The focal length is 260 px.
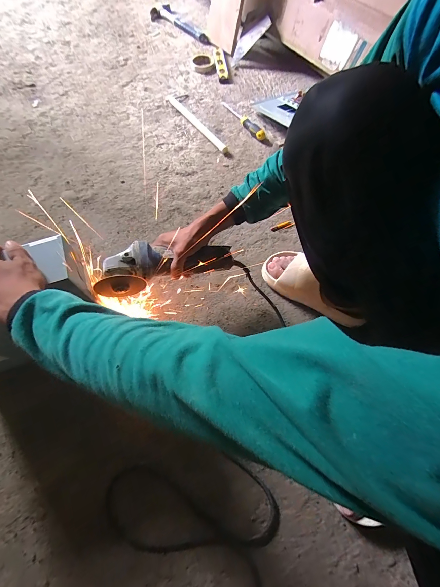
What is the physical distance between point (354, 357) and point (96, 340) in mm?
187

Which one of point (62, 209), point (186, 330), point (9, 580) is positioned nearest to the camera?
point (186, 330)

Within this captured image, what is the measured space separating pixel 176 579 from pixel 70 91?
53.79 inches

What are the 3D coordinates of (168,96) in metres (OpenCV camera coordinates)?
(-0.182, -0.694, 0.911)

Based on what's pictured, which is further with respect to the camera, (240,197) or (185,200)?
(185,200)

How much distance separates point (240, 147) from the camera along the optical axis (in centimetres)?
82.3

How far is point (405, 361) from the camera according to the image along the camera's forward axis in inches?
5.15

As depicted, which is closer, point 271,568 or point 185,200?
point 271,568

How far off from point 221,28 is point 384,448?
135.8 cm

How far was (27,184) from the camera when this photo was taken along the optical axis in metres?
0.763

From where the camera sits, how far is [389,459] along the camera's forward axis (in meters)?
0.108

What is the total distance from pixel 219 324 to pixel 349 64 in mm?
902

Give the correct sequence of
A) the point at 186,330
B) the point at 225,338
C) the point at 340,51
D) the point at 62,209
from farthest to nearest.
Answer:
1. the point at 340,51
2. the point at 62,209
3. the point at 186,330
4. the point at 225,338

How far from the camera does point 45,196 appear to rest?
73.5 centimetres

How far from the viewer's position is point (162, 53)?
3.320 ft

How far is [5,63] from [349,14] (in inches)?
47.86

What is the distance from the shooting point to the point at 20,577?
40.9 cm

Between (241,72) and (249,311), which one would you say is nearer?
(249,311)

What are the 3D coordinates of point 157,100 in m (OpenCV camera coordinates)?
(-0.219, -0.679, 0.913)

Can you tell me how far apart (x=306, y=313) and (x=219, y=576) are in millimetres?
496

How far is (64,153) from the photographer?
805mm

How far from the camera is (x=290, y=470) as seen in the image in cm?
13.1

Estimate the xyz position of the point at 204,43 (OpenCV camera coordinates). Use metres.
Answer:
(-0.062, -0.989, 1.025)
